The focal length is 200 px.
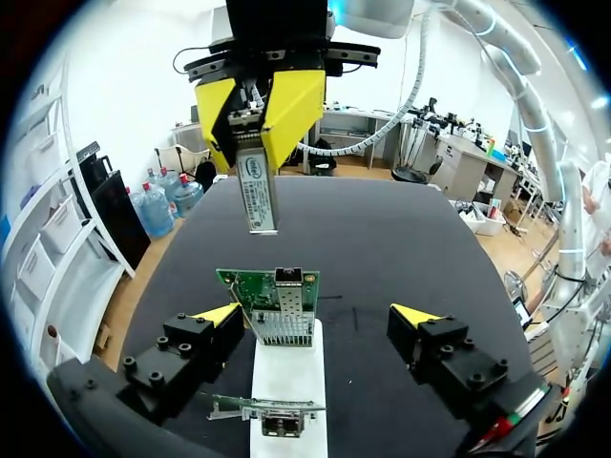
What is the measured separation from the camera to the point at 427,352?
6.1 centimetres

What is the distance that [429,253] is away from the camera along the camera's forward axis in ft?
1.116

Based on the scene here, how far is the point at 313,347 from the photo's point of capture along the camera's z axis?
204 mm

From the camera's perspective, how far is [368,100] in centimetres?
219.5

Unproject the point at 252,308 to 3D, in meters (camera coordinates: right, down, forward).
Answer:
(-0.048, 0.058, 0.142)

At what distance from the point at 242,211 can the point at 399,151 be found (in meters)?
2.496

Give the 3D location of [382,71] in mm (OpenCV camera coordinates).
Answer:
(887, -2142, 1894)

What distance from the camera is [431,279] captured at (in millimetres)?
294

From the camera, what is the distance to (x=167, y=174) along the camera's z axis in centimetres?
146.1

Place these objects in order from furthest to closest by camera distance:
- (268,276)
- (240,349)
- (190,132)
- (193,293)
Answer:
1. (190,132)
2. (193,293)
3. (240,349)
4. (268,276)

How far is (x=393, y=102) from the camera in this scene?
215.8 centimetres

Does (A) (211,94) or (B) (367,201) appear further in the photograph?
(B) (367,201)

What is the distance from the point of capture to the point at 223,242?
343mm

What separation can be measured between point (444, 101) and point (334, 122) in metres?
1.685

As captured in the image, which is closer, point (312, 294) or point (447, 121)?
point (312, 294)

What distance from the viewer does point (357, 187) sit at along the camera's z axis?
0.516 meters

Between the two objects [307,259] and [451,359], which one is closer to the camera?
[451,359]

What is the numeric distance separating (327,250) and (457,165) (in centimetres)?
176.0

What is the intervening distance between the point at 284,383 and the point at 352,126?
2.829 m

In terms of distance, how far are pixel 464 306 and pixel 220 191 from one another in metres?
0.598

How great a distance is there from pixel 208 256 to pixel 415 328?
13.18 inches

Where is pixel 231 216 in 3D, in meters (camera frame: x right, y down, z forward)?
(-0.178, -0.037, 0.402)

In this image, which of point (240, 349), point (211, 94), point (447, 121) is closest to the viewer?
point (211, 94)
